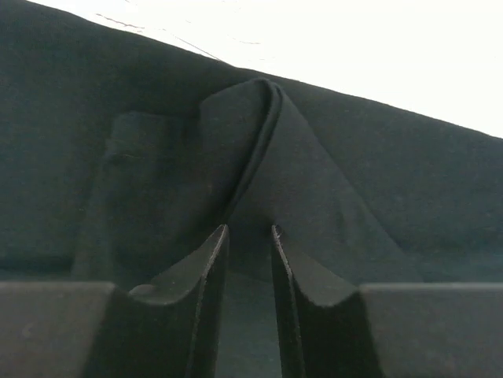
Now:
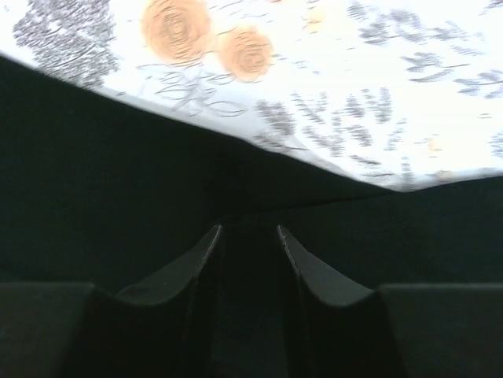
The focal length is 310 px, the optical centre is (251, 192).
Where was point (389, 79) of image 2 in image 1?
out of view
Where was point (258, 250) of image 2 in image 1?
[117, 167]
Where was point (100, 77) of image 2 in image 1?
out of view
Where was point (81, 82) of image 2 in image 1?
out of view
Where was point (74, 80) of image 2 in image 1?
out of view
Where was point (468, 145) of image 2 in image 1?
[364, 14]
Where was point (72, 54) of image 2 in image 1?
out of view
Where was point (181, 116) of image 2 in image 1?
out of view
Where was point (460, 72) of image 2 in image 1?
out of view
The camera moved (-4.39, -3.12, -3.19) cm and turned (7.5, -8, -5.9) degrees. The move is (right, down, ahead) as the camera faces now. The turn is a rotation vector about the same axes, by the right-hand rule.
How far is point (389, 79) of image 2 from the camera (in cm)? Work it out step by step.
In image 1: out of view, so can't triangulate
Estimated depth ≈ 17.1 cm
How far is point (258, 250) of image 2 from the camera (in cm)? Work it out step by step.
In image 1: (117, 167)
Lens distortion: small
Corrected for the turn = (117, 167) rotated by (-7.5, 8, 5.9) degrees = (167, 197)
Shift in x = 167 - 258 = -91 px
Pixels from centre = 167 - 251 = -84 px
Depth = (focal length · move right - pixels from centre · move ahead) / shift = (310 · (-4.39) - (-84) · (-3.19)) / (-91) = (-1360.9 - 267.96) / (-91) = -1628.86 / (-91) = 17.9 cm
